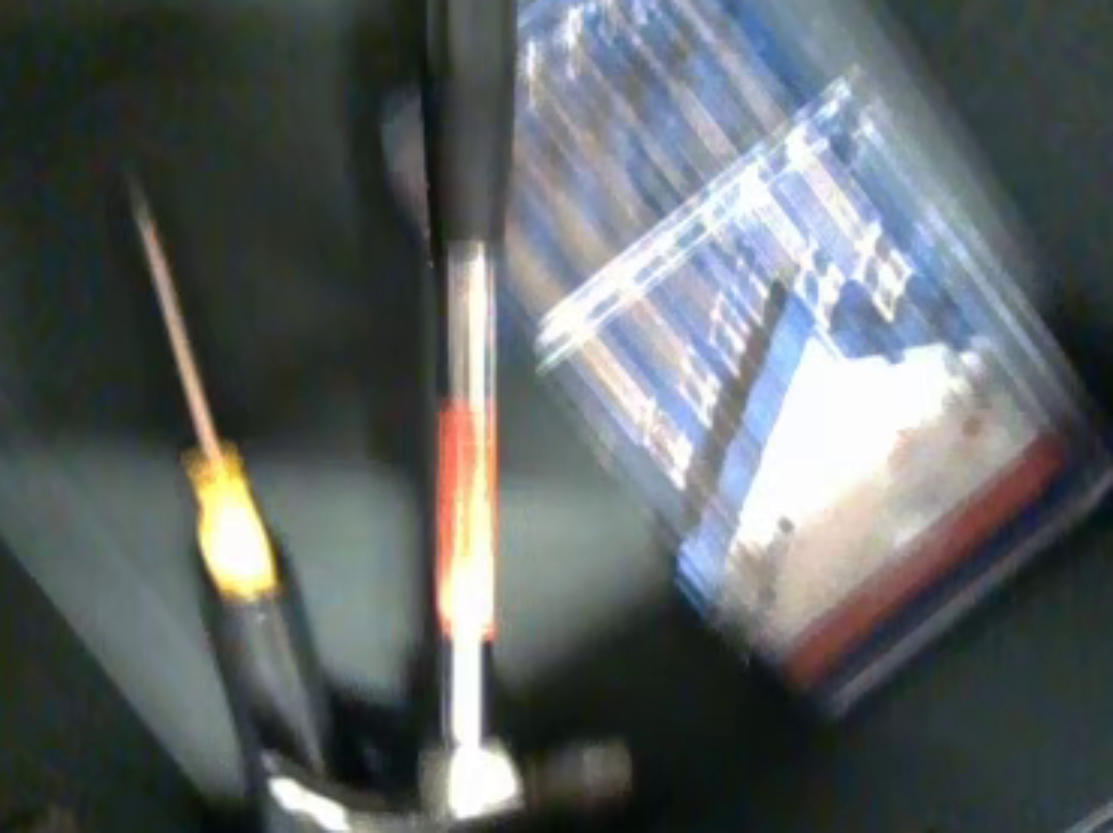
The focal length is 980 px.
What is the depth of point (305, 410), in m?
0.184
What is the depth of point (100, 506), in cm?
18.4
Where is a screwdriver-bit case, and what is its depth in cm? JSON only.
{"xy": [765, 284], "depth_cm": 18.3}
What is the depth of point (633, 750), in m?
0.191
